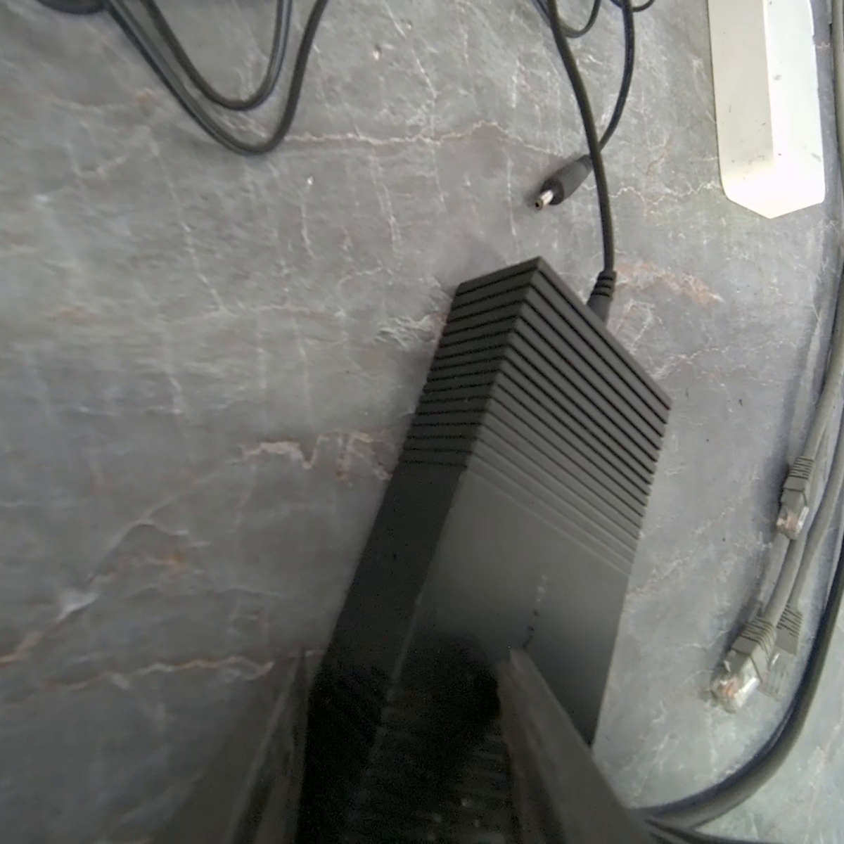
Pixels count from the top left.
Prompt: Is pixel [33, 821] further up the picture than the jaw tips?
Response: no

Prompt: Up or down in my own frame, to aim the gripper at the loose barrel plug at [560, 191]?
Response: up

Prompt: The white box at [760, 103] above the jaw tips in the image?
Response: yes

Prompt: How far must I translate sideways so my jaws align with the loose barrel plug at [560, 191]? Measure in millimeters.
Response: right 57 mm

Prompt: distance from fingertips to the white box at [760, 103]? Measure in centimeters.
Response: 27.6 cm

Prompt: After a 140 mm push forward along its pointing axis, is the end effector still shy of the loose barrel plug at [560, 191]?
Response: no

